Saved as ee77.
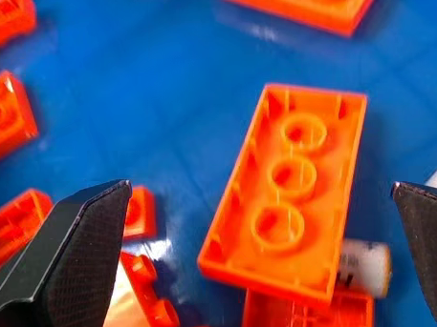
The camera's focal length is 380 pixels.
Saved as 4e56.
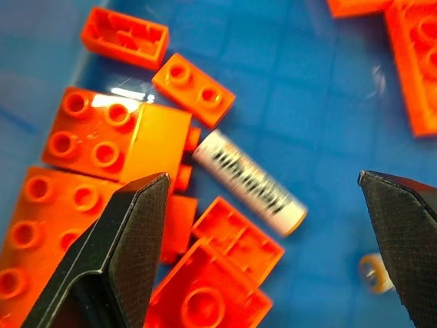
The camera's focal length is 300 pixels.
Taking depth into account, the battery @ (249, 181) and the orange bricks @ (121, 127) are 5 centimetres apart.
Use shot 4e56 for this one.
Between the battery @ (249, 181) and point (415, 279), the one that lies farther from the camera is the battery @ (249, 181).
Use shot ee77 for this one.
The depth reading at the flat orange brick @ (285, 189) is 11 centimetres.
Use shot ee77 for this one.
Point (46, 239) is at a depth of 7 centimetres.
